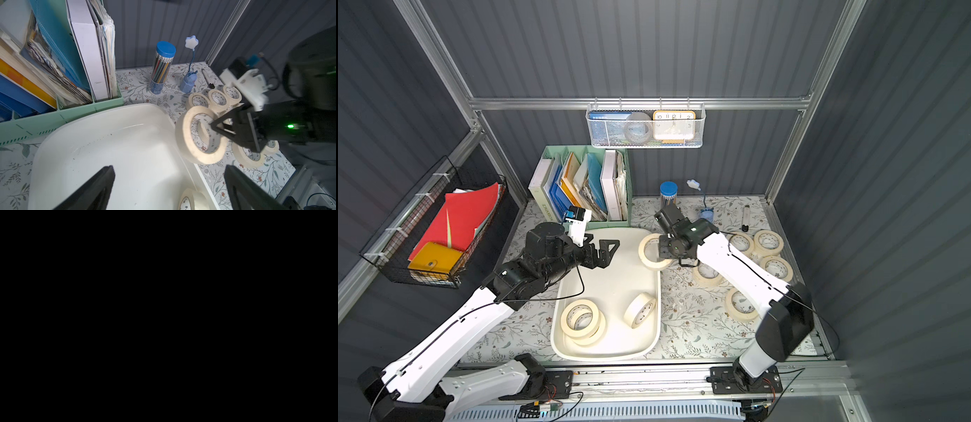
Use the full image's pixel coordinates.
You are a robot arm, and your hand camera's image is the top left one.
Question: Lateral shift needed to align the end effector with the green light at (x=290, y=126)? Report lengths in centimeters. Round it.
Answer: right by 18

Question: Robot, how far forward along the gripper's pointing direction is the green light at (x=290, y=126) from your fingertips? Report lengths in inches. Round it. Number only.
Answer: 3

